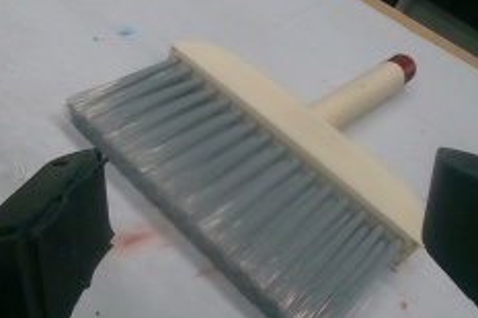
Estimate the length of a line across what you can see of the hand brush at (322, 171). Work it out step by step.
Real span ~ 15.4 cm
Opposite edges: (192, 41), (407, 256)
Apparent span = sqrt((407 - 192)**2 + (256 - 41)**2) = 304 px
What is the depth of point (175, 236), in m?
0.181
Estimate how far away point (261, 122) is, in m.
0.219
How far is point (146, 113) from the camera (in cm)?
20.8
